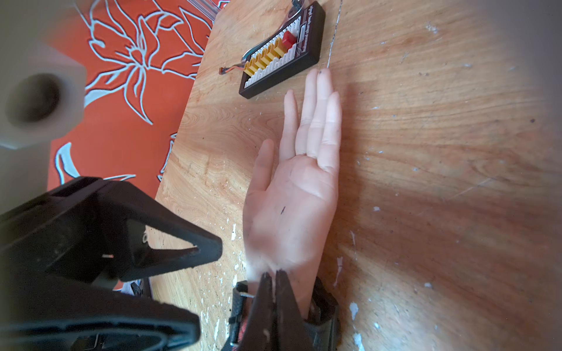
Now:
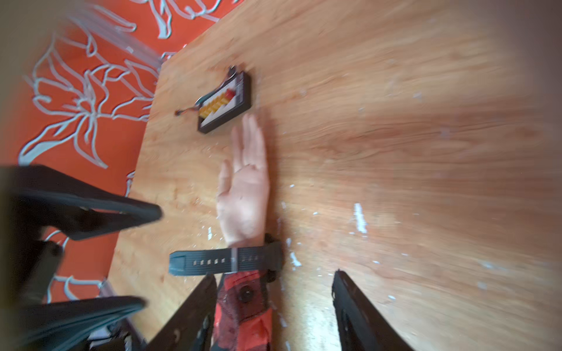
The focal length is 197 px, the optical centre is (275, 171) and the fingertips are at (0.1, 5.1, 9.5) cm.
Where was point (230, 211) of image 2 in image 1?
[261, 228]
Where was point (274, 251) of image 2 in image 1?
[329, 337]
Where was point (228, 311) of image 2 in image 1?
out of view
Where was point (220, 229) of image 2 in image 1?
[243, 241]
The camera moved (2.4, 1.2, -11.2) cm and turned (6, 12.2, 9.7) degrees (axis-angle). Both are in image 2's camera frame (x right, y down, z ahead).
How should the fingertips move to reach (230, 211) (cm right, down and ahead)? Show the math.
Match in image 1: (261, 228)
Lens distortion: small
Corrected for the turn = (261, 228) rotated by (-6, -12.2, -9.7) degrees = (229, 259)
Parallax in y = 259 - 211 = 48 px
Pixels from centre = 259 - 171 = 88 px
Depth = (focal length * move down - pixels from centre * move ahead) / parallax = (197 * 1.2 - 88 * (-11.2)) / 48 = (236.4 - (-985.6)) / 48 = 1222 / 48 = 25.5 cm
Right of the camera ≈ -5.8 cm
Down from the camera ≈ 4.9 cm
From the fingertips = (right, down, depth) - fingertips = (-5.8, 4.9, 25.5) - (0.1, 5.1, 9.5) = (-5.9, -0.2, 16.0) cm
If I closed now, would that point be between the fingertips? no
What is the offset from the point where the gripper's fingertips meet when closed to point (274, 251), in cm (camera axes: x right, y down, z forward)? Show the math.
Match in image 1: (329, 337)
Lens distortion: small
Corrected for the turn = (329, 337) rotated by (-6, -12.2, -9.7) degrees = (319, 357)
Parallax in y = 357 - 251 = 106 px
Pixels from centre = 357 - 171 = 186 px
Depth = (focal length * move down - pixels from centre * move ahead) / parallax = (197 * 1.2 - 186 * (-11.2)) / 106 = (236.4 - (-2083.2)) / 106 = 2319.6 / 106 = 21.9 cm
Right of the camera ≈ -0.1 cm
Down from the camera ≈ 8.4 cm
From the fingertips = (right, down, depth) - fingertips = (-0.1, 8.4, 21.9) - (0.1, 5.1, 9.5) = (-0.2, 3.3, 12.4) cm
If I closed now, would that point be between the fingertips? no
